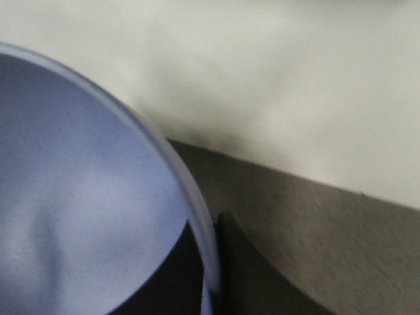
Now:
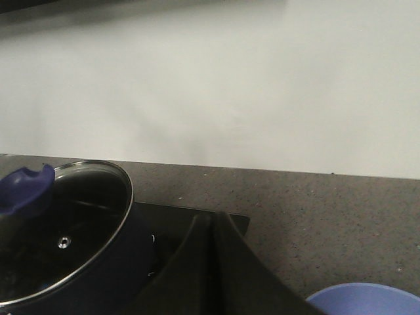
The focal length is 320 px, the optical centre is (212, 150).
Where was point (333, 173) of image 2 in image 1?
[361, 193]
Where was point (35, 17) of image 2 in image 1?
out of view
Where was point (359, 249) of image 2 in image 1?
[382, 310]
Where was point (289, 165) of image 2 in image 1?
[309, 170]
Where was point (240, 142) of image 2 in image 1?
[256, 136]
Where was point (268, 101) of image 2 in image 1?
[308, 101]
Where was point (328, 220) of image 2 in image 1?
[350, 261]
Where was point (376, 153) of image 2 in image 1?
out of view
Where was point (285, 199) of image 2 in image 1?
[301, 219]
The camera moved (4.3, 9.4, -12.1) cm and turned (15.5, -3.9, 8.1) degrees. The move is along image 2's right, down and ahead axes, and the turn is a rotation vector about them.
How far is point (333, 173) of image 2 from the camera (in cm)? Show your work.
Match in image 1: (361, 193)
Lens distortion: small
Without the rotation = (361, 193) rotated by (-15.5, 3.9, -8.1) degrees = (412, 264)
Parallax in y = 264 - 173 = 91 px
Pixels from centre = 264 - 150 = 114 px
Depth = (focal length * move down - pixels from centre * move ahead) / parallax = (320 * 9.4 - 114 * (-12.1)) / 91 = (3008 - (-1379.4)) / 91 = 4387.4 / 91 = 48.2 cm
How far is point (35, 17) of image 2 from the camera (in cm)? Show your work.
Match in image 1: out of view, so can't triangulate
Depth ≈ 46.9 cm
